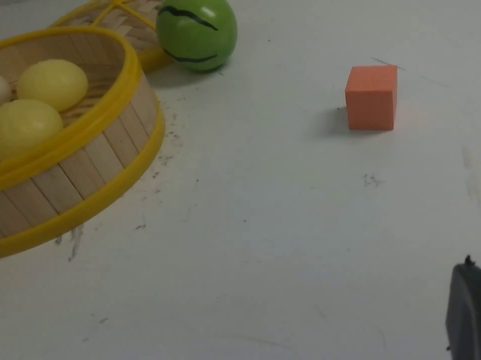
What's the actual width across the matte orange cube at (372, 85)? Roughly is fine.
roughly 4cm
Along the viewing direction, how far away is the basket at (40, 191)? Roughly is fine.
30cm or so.
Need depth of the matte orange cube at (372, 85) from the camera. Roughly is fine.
Looks like 32cm.
